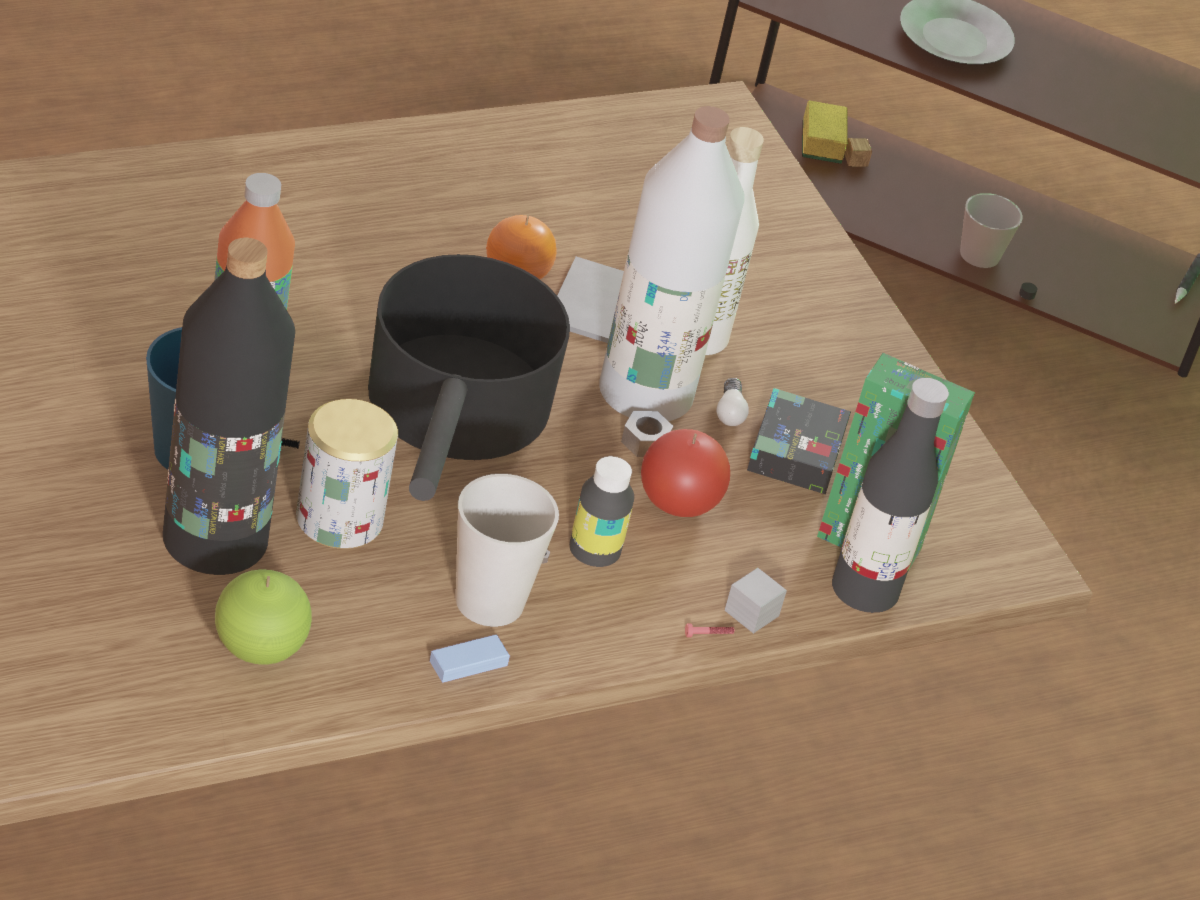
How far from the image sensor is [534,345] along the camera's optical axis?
2657mm

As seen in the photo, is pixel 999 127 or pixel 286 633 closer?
pixel 286 633

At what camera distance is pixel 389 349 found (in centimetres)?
253.4

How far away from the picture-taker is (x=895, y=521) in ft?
8.021

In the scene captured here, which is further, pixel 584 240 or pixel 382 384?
pixel 584 240

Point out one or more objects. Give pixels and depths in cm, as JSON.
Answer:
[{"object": "bolt", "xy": [707, 630], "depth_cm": 245.9}]

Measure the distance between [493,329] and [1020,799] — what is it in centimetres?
126.8

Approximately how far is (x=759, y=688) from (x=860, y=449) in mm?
1246

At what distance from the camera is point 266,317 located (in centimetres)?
226.6

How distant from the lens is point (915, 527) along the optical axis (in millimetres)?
2457

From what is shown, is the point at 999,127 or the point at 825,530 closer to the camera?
the point at 825,530

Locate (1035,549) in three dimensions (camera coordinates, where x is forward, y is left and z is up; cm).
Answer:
(261.3, -38.7, -8.8)

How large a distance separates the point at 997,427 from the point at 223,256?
1876 mm

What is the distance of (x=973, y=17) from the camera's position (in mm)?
4314

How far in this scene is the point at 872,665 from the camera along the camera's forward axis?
3770mm

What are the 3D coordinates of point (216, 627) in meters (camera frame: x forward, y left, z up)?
(2.338, 0.305, -0.141)

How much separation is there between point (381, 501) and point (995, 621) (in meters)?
0.548

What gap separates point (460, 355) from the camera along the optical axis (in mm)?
2668
